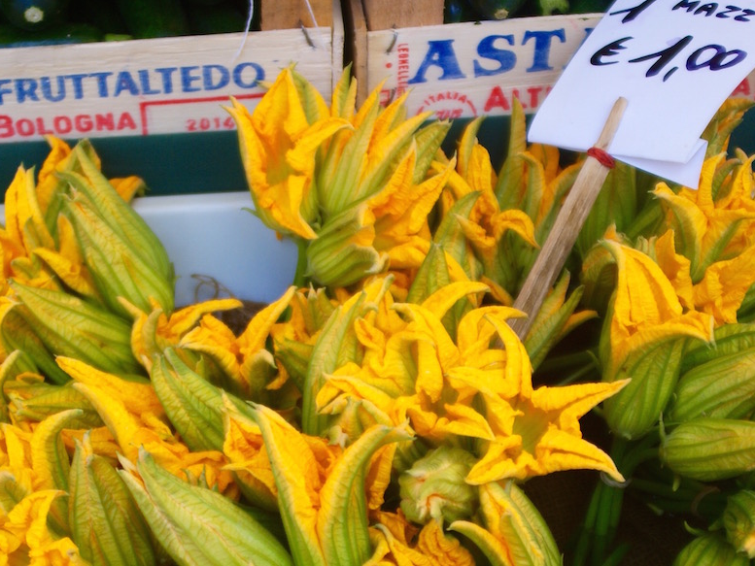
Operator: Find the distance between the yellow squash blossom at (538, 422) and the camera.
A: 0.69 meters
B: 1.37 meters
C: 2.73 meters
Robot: A
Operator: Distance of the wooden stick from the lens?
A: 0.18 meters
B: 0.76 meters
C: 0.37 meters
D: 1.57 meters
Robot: B
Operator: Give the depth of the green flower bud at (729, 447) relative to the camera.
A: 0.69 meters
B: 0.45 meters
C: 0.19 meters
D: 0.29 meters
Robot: A
